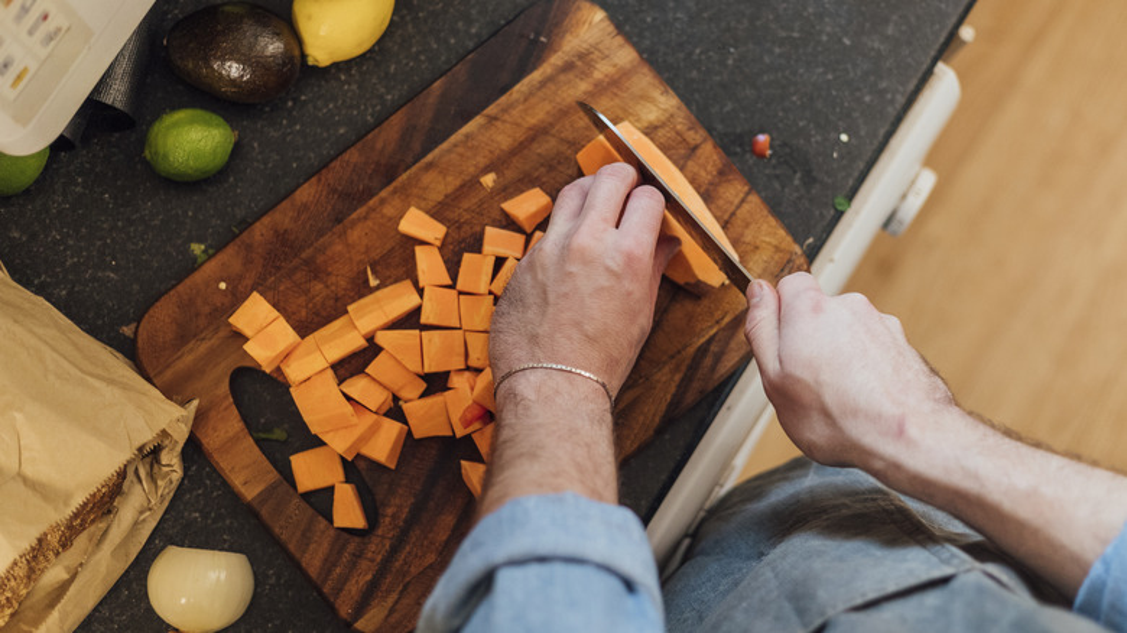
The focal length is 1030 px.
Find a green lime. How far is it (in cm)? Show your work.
Location: (188, 145)
Edge pixels: (145, 152), (234, 136)
Apparent size = sqrt((234 - 145)**2 + (152 - 136)**2) = 90 px
True size ~ 6.1 cm
Depth = focal length * true size / apparent size = 1030 * 6.1 / 90 = 69.8 cm
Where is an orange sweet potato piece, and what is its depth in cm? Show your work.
Location: (676, 181)
Edge pixels: (619, 125), (720, 283)
Apparent size = sqrt((720 - 619)**2 + (283 - 125)**2) = 188 px
True size ~ 12.8 cm
Depth = focal length * true size / apparent size = 1030 * 12.8 / 188 = 70.1 cm
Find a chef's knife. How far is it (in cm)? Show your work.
Location: (672, 201)
Edge pixels: (581, 101), (747, 285)
Apparent size = sqrt((747 - 581)**2 + (285 - 101)**2) = 248 px
True size ~ 16.2 cm
Depth = focal length * true size / apparent size = 1030 * 16.2 / 248 = 67.3 cm
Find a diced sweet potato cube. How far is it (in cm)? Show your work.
Location: (383, 307)
Edge pixels: (353, 323), (416, 292)
Apparent size = sqrt((416 - 353)**2 + (323 - 292)**2) = 70 px
True size ~ 4.8 cm
Depth = focal length * true size / apparent size = 1030 * 4.8 / 70 = 70.6 cm
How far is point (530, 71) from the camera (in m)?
0.74
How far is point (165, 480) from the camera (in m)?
0.68
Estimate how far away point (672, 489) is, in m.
0.75
